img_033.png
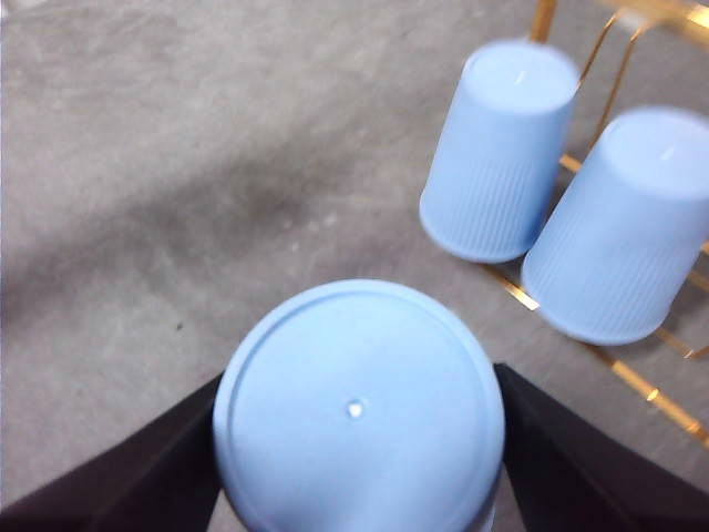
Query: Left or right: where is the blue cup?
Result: right
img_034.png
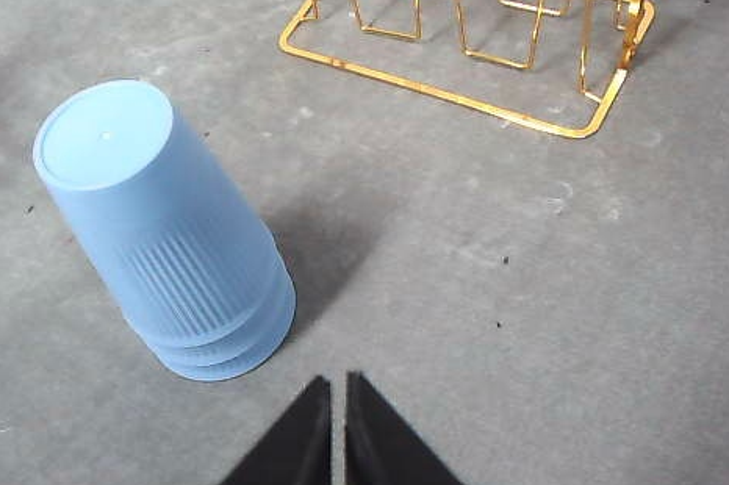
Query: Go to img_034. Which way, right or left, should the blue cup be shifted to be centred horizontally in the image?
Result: right
